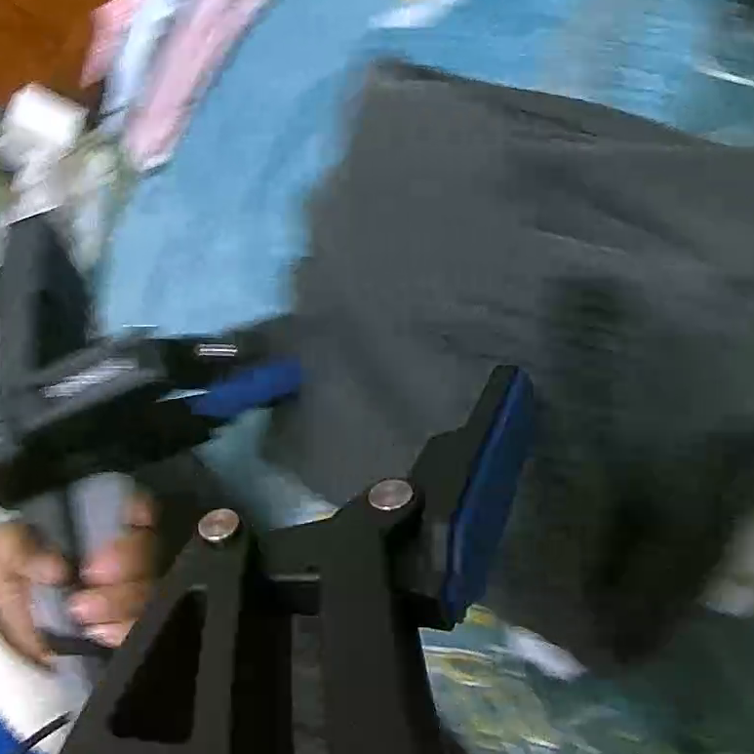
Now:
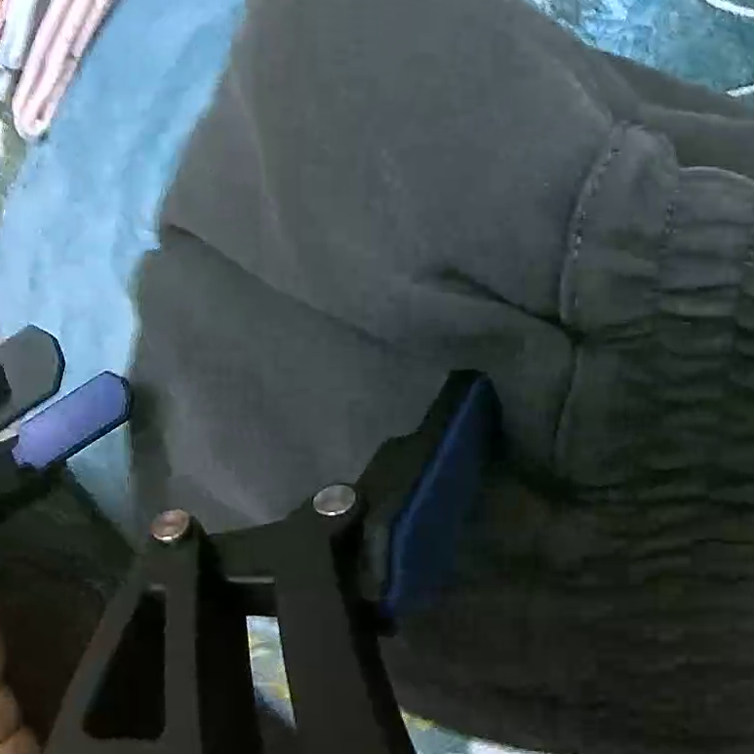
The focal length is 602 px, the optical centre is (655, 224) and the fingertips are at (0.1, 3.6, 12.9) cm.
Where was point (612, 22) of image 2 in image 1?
[641, 91]
